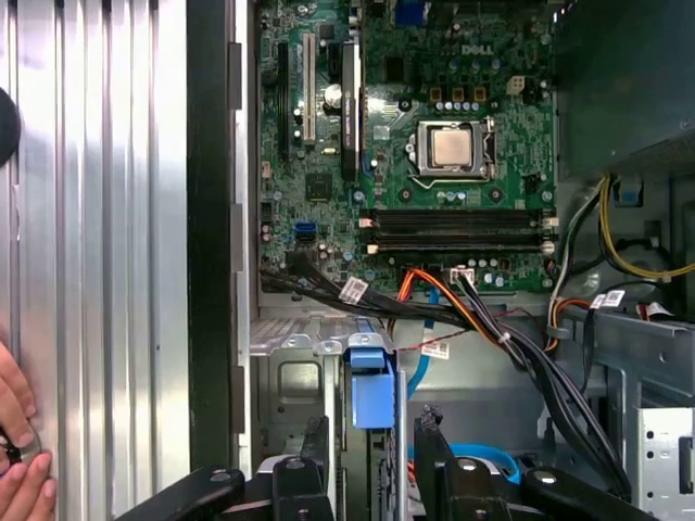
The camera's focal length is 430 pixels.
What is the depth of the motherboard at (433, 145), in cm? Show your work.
Physical span ~ 24.2 cm
Edge pixels: (261, 145), (553, 145)
Span in pixels = 553 - 261 = 292 px
Distance = focal length * physical span / span in pixels = 430 * 24.2 / 292 = 35.6 cm
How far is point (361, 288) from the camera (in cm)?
27.9
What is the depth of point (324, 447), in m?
0.122
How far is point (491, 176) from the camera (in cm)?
35.2
